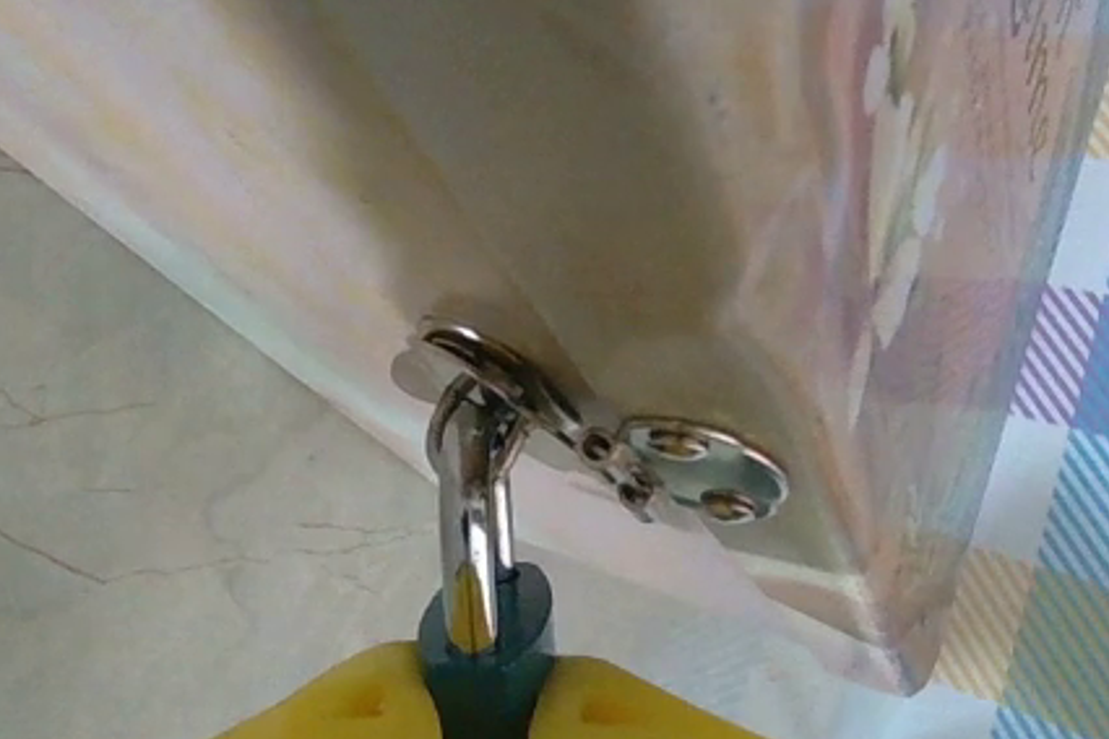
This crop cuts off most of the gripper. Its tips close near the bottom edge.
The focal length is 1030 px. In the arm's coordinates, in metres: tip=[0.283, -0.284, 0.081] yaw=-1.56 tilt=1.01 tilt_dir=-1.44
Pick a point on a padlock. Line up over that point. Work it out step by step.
Padlock: at (490, 633)
Spot straight below the gripper: (58, 525)
Gap right in the image: about -0.003 m
Gap up in the image: about 0.011 m, after correcting for the viewing angle (in raw pixels, the point is below the landing spot)
Image right, in the arm's axes = (cos(yaw), sin(yaw)) = (cos(-1.56), sin(-1.56)) = (0.011, -1.000)
Image up, in the arm's axes = (-sin(yaw), cos(yaw)) = (1.000, 0.011)
Move = gap right * image right + gap up * image up = -0.003 * (0.011, -1.000) + 0.011 * (1.000, 0.011) = (0.011, 0.003) m
Target = tip + move = (0.283, -0.284) + (0.011, 0.003) = (0.294, -0.281) m
Length of the move = sqrt(0.011^2 + 0.003^2) = 0.011 m
Lined up already (within 0.02 m)? 0.011 < 0.02, so yes
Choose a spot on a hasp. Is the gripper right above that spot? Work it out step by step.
Hasp: at (665, 461)
Spot straight below the gripper: (58, 525)
Gap right in the image: about 0.006 m
Gap up in the image: about 0.026 m
Image right, in the arm's axes = (cos(yaw), sin(yaw)) = (cos(-1.56), sin(-1.56)) = (0.011, -1.000)
Image up, in the arm's axes = (-sin(yaw), cos(yaw)) = (1.000, 0.011)
Move = gap right * image right + gap up * image up = 0.006 * (0.011, -1.000) + 0.026 * (1.000, 0.011) = (0.026, -0.006) m
Target = tip + move = (0.283, -0.284) + (0.026, -0.006) = (0.309, -0.290) m
Length of the move = sqrt(0.026^2 + (-0.006)^2) = 0.027 m
Lined up (within 0.02 m)? 0.027 >= 0.02, so no
